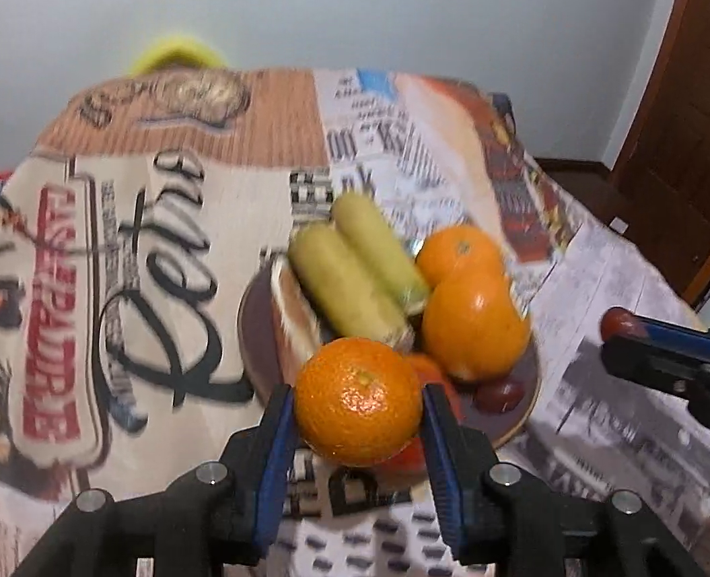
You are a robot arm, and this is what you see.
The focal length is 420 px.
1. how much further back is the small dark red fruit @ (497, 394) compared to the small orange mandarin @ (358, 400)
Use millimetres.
About 121 mm.
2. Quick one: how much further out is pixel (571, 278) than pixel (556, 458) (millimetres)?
Something like 124 mm.
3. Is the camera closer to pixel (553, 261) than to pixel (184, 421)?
No.
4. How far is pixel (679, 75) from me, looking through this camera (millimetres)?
Somewhere near 1329 mm.
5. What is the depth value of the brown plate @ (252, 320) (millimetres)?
Roughly 242 mm.
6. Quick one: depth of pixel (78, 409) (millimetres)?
Maybe 194 mm.
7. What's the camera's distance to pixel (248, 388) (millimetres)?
Somewhere near 225 mm.
